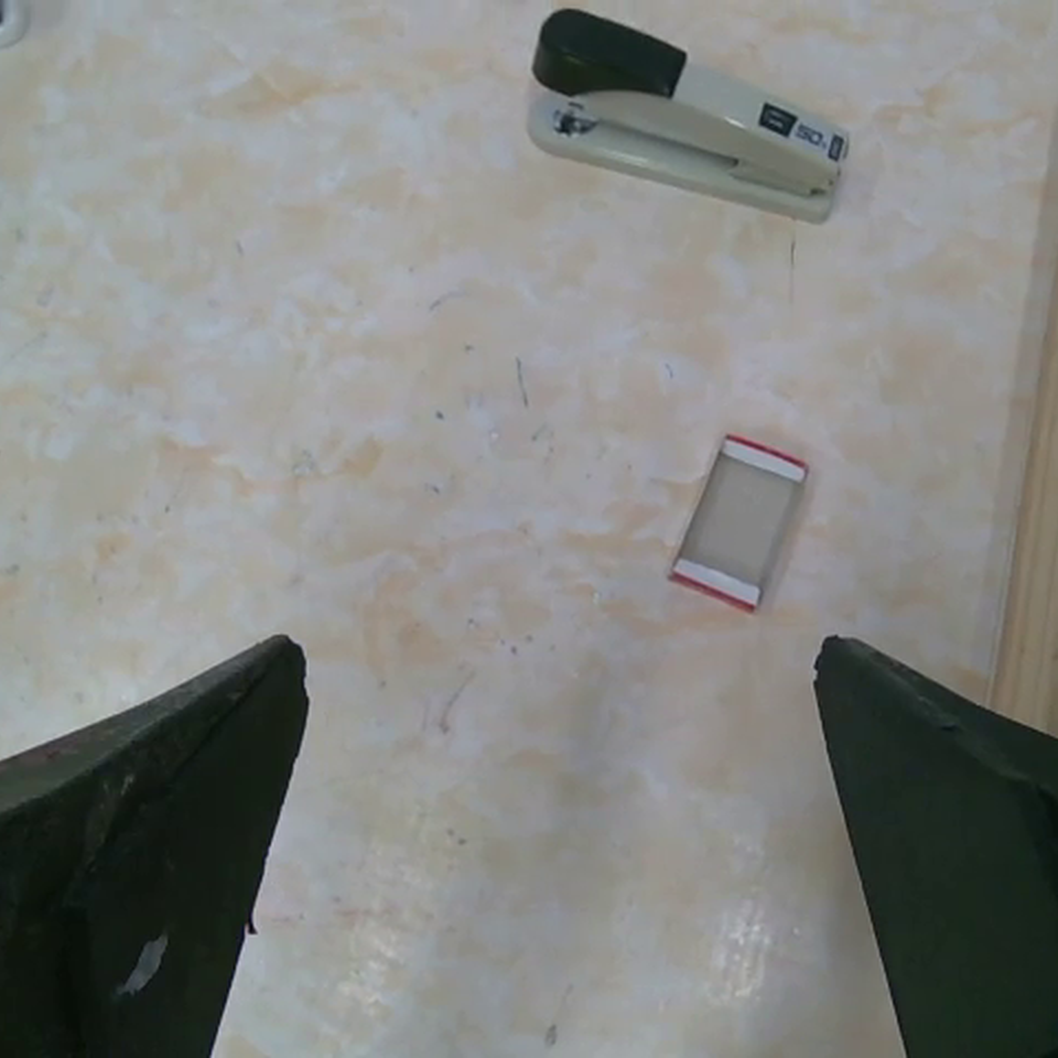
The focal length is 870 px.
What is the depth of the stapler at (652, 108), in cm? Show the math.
Real size ≈ 14.1 cm
Opposite edges: (534, 72), (840, 166)
Size in the image = √((840 − 534)² + (166 − 72)²) = 320 px
Depth = focal length × real size ÷ size in the image = 870 × 14.1 ÷ 320 = 38.3 cm
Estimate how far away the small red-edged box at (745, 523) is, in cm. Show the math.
Real size ≈ 3.8 cm
Opposite edges: (699, 505), (783, 538)
Size in the image = √((783 − 699)² + (538 − 505)²) = 90 px
Depth = focal length × real size ÷ size in the image = 870 × 3.8 ÷ 90 = 36.7 cm
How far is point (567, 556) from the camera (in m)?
0.362
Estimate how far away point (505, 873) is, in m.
0.326
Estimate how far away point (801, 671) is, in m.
0.348
